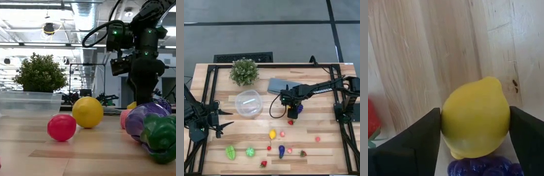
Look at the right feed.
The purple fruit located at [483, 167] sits 1.6 in from the gripper's fingertips.
